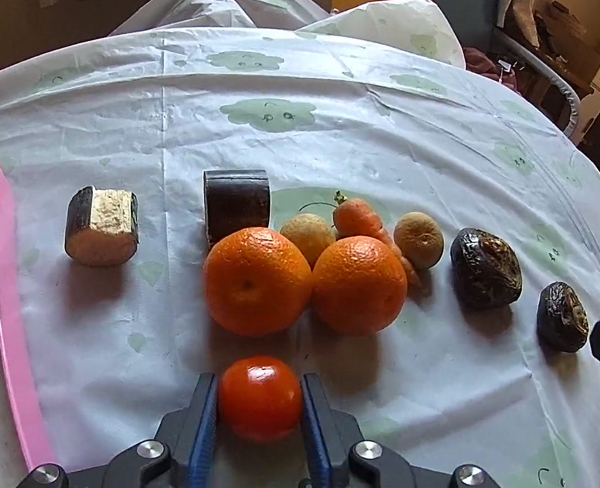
Operator: By how much does the camera's distance to the spot at pixel (x=33, y=218) exceed its distance to the spot at pixel (x=238, y=371)?
Robot: Around 4.0 cm.
Operator: By how much does the camera's distance to the spot at pixel (x=280, y=87) exceed its distance to the pink tray seen at (x=8, y=257)?
Robot: Around 14.4 cm.
Operator: By how much does the camera's distance to the spot at pixel (x=426, y=252) exceed its distance to the spot at pixel (x=130, y=424)?
Robot: Around 6.3 cm.
Operator: By how much does the camera's distance to the spot at pixel (x=284, y=102) exceed its distance to the spot at pixel (x=553, y=337)?
Robot: Around 9.0 cm.
Operator: How far apart, point to point, are the tomato seen at (x=260, y=399) and the pink tray seen at (x=8, y=257)?
Robot: Around 12.7 cm.
Operator: Could you tell me how far apart the spot at pixel (x=284, y=102) and the spot at pixel (x=130, y=424) really are?
Robot: Around 22.9 cm.
Operator: camera to the tomato seen at (x=260, y=399) distance pls
Robot: Around 10.0 cm.
